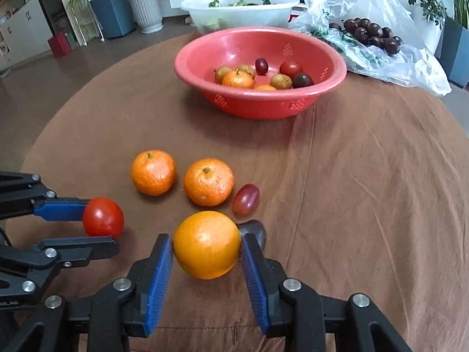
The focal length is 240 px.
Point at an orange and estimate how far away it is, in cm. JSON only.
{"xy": [207, 245], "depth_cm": 11.1}
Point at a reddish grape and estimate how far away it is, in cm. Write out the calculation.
Position in the image: (246, 199)
Endpoints: (237, 217), (255, 185)
Apparent size = sqrt((255 - 237)^2 + (217 - 185)^2) = 37 px
Actual size: about 2.8 cm
Depth = focal length * actual size / apparent size = 240 * 2.8 / 37 = 18.2 cm
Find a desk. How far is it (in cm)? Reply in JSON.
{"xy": [379, 206], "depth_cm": 16.3}
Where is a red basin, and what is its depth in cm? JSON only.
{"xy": [259, 94], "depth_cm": 17.8}
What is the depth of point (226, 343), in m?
0.12
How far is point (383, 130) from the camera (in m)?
0.21
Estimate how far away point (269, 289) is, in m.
0.08
